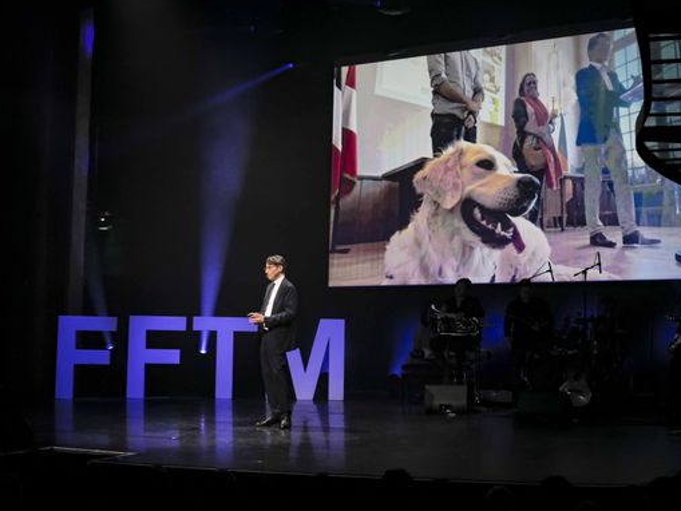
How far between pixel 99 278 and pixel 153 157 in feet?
6.38

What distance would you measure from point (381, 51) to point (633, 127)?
3730mm

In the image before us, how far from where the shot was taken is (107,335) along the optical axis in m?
12.2

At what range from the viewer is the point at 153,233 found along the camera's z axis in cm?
1252

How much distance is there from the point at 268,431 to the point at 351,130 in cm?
557

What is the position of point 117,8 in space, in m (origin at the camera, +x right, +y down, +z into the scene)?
(-3.26, -3.60, 12.48)

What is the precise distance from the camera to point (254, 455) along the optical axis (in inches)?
231

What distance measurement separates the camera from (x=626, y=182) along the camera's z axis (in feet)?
33.3

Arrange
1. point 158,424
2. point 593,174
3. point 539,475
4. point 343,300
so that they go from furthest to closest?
point 343,300 → point 593,174 → point 158,424 → point 539,475

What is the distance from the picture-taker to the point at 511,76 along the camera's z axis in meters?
11.0

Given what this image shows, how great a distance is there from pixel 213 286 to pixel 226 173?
1685 mm

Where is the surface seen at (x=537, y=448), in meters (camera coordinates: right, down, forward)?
(1.47, 1.44, 6.37)

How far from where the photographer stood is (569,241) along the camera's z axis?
1042 centimetres

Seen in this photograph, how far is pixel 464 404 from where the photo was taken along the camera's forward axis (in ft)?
30.7

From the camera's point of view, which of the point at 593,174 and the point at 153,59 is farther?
the point at 153,59

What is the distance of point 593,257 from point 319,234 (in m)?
3.96

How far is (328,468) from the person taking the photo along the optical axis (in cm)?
520

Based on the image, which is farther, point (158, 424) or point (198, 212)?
point (198, 212)

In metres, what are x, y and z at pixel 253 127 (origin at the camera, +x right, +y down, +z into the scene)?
(-1.29, -1.90, 12.70)

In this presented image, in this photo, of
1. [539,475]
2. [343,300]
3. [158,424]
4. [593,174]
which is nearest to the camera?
[539,475]

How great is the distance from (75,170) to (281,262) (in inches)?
210

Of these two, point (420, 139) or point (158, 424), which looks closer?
point (158, 424)

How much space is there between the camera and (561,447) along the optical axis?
6472mm
